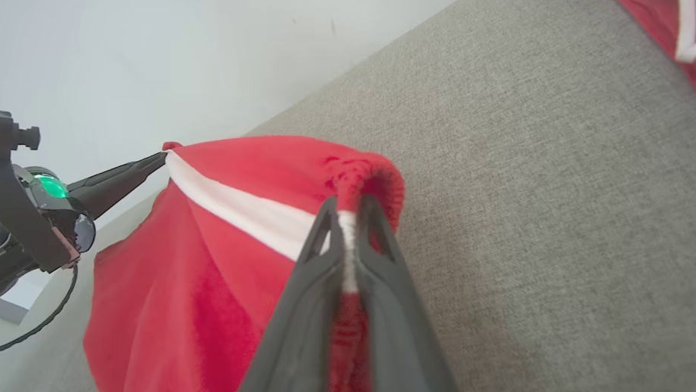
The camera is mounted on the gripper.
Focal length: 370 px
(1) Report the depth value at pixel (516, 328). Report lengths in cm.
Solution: Pixel (516, 328) has a depth from the camera of 11.1 cm.
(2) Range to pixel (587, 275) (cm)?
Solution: In this image, the depth of pixel (587, 275) is roughly 10.8 cm.
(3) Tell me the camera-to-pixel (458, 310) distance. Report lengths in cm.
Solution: Looking through the camera, pixel (458, 310) is about 12.7 cm away.
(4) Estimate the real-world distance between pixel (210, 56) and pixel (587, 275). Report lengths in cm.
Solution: A string stretched from pixel (210, 56) to pixel (587, 275) would measure 53.5 cm.
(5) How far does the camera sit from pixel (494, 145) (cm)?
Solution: Pixel (494, 145) lies at roughly 16.0 cm from the camera.
